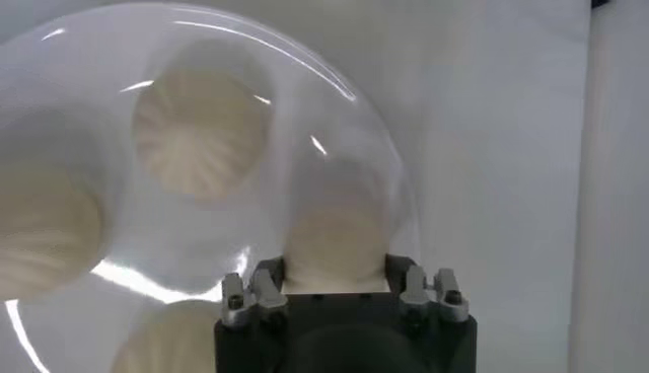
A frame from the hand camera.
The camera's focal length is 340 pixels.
distance camera to the bun seen at (337, 236)	23.0 centimetres
distance camera to the surface at (552, 280)	29.0 centimetres
nearest to cam (the surface at (130, 68)|the surface at (508, 272))	the surface at (130, 68)
Distance (the bun seen at (337, 236), the surface at (76, 230))	15.8 centimetres
